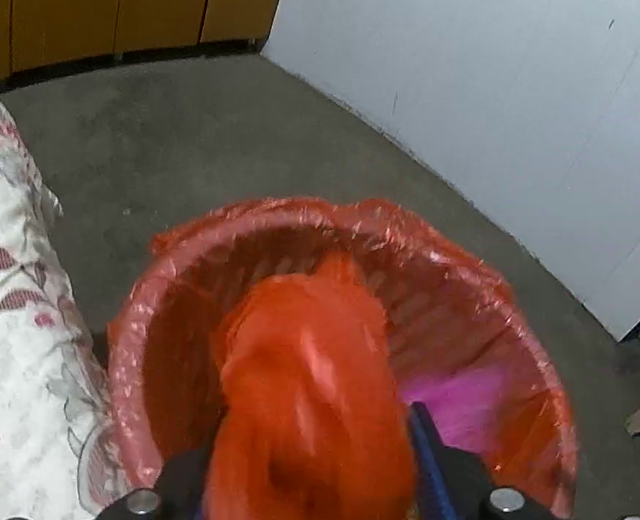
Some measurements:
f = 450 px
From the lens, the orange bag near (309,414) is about 9.5 centimetres away.
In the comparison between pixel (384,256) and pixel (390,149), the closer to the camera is pixel (384,256).
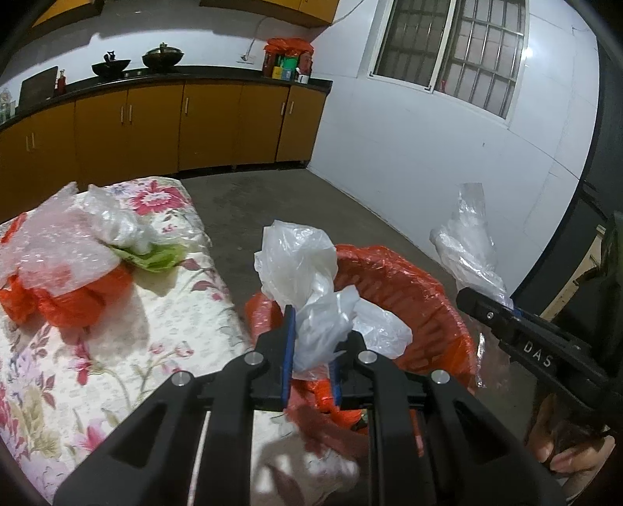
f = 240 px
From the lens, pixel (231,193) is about 149.2 centimetres away.
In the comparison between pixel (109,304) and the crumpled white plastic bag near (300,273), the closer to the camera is the crumpled white plastic bag near (300,273).
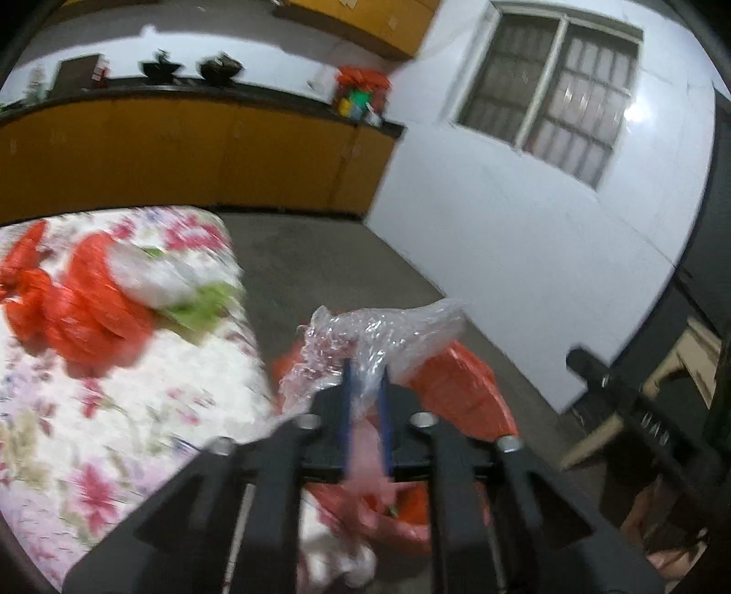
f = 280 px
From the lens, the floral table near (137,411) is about 15.4 centimetres away.
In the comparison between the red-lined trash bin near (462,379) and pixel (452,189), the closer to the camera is the red-lined trash bin near (462,379).
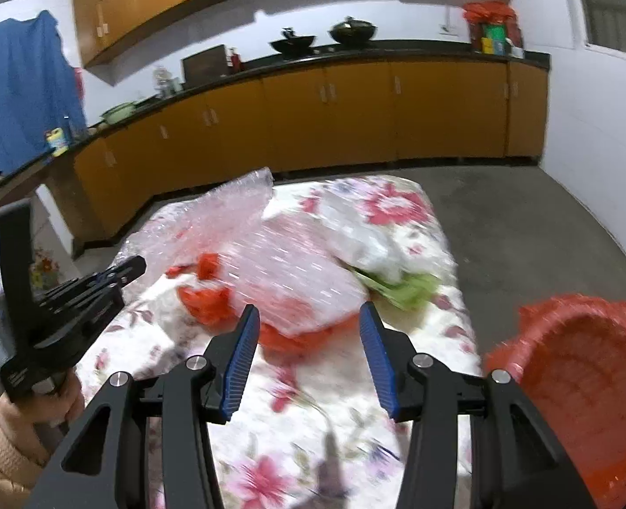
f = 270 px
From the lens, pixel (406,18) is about 134.5 centimetres away.
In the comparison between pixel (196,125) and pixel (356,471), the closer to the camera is pixel (356,471).
